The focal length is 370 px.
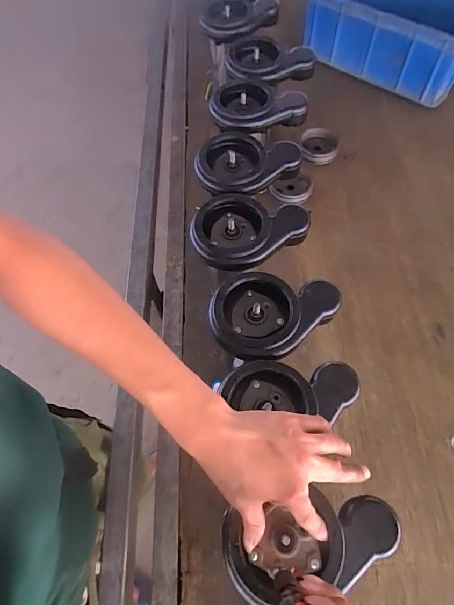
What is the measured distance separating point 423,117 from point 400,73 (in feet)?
0.40

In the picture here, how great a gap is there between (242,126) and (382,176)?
1.210 feet

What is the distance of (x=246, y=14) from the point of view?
0.81 m

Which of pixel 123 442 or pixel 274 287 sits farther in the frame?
pixel 123 442

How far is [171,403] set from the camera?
313 millimetres

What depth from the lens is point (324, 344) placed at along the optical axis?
636 millimetres

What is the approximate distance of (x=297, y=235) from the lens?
54.2 cm

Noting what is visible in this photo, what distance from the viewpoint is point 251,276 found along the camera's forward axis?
0.50 meters

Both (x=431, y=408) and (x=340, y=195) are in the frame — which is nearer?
(x=431, y=408)

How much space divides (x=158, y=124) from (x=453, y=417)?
895mm

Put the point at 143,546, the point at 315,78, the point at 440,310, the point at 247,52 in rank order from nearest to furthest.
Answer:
the point at 440,310 → the point at 247,52 → the point at 315,78 → the point at 143,546

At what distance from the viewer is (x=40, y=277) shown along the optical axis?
30.7cm

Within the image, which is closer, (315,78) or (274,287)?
(274,287)

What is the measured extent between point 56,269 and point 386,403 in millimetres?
524

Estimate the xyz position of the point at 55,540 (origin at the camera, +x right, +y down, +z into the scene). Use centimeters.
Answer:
(-17.0, 23.7, 36.1)

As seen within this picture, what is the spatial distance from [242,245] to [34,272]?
29.8 cm

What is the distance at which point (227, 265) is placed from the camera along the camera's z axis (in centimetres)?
52.1

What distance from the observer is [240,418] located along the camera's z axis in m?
0.34

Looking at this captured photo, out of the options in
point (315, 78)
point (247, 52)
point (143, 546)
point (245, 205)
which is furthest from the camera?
point (143, 546)

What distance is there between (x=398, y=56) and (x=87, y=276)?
3.109 feet

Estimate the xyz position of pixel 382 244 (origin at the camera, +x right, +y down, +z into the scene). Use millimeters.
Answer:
(310, -114, 751)

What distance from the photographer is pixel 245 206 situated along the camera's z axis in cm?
56.0

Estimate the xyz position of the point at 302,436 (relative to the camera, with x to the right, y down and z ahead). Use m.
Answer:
(0.070, 0.124, 0.341)
